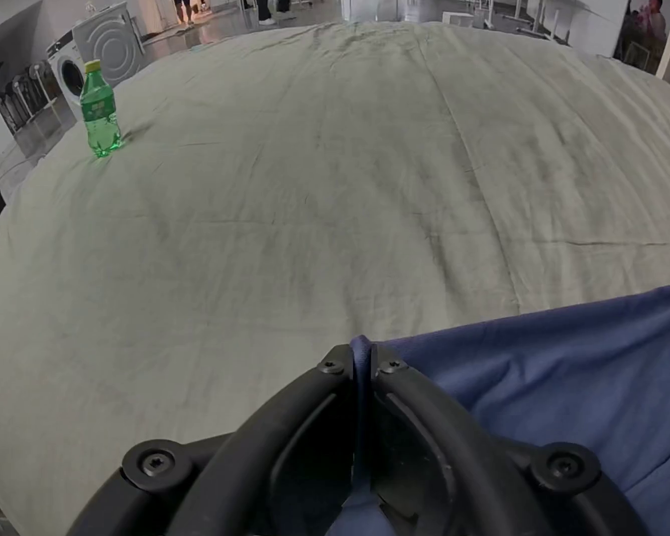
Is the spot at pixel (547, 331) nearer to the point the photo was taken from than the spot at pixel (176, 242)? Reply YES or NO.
YES.
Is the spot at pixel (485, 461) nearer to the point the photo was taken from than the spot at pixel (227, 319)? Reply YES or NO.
YES.
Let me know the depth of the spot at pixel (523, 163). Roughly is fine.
249 millimeters.
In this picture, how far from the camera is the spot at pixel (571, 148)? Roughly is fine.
255 millimeters.
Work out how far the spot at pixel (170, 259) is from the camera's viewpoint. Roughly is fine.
235 millimeters.
